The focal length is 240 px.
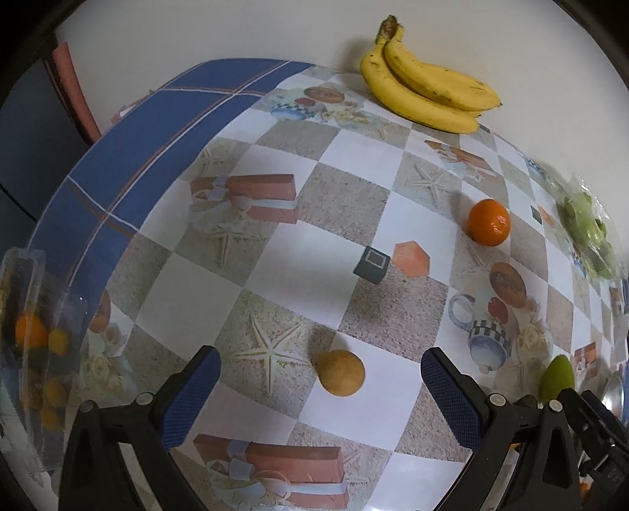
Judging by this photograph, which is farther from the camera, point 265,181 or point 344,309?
point 265,181

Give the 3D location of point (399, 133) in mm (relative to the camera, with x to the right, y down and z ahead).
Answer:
(89, -159, 222)

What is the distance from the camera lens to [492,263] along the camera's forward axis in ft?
0.57

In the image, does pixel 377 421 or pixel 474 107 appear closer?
pixel 377 421

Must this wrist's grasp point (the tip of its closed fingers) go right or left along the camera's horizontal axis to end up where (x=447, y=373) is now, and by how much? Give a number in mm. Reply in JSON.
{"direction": "right", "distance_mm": 52}

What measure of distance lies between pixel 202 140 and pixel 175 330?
0.19m

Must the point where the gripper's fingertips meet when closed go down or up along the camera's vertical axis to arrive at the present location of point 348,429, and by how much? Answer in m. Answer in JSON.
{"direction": "down", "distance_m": 0.058}

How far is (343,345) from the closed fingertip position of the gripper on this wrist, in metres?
0.02

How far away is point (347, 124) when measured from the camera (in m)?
0.22

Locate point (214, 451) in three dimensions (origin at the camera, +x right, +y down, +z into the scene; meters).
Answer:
(-0.066, 0.111, 0.113)

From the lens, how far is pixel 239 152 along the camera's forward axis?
195 millimetres

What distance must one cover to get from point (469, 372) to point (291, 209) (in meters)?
0.18

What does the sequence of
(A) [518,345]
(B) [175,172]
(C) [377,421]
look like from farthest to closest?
(B) [175,172], (A) [518,345], (C) [377,421]

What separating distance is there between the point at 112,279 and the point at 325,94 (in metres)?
0.31

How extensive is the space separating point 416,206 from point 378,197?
3.4 cm

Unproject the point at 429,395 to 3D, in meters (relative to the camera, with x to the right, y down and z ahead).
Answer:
(0.073, 0.079, 0.135)

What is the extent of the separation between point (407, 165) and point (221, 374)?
231mm

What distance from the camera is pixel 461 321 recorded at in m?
0.15

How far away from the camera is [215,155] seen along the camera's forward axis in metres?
0.19

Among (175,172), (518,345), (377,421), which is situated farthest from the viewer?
(175,172)

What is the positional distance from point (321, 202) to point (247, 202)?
2.28 inches

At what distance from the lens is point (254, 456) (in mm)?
115

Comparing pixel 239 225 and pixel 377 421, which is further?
pixel 239 225

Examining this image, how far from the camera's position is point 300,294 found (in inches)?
6.05

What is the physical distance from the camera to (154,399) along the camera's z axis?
0.199ft

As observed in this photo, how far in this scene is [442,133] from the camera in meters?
0.24

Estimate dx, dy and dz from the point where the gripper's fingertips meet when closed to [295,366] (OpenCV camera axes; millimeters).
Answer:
(-14, 19, 7)
